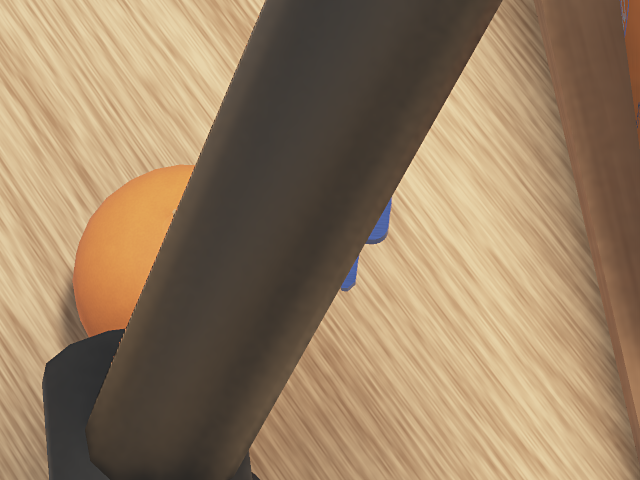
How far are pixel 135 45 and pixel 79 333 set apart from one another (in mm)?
119

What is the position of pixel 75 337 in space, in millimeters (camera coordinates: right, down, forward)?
(-84, 34, 840)

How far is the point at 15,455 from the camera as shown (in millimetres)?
820

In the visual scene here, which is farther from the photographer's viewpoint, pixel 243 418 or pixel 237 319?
pixel 243 418

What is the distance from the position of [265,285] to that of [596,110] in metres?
0.311

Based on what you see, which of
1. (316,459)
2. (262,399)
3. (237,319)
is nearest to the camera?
(237,319)

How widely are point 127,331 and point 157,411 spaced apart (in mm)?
22

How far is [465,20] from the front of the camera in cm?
48.4

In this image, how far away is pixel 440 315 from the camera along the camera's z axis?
83.9 cm

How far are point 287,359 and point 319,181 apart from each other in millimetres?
90

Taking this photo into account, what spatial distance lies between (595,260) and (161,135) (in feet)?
0.534

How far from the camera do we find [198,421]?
63.0 cm

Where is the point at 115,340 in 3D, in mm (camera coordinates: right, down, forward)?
(-58, 29, 693)

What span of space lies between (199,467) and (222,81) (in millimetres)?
263

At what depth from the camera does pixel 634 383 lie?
0.804 metres

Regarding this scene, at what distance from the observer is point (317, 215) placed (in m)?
0.543

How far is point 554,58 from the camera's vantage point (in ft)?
2.846

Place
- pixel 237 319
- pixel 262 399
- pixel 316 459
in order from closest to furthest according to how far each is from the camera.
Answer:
pixel 237 319, pixel 262 399, pixel 316 459

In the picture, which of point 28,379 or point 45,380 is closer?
point 45,380

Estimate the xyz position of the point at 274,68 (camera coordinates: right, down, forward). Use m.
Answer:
(-0.010, -0.036, 0.512)

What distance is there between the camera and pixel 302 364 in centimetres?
83.2

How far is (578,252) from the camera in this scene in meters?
0.848
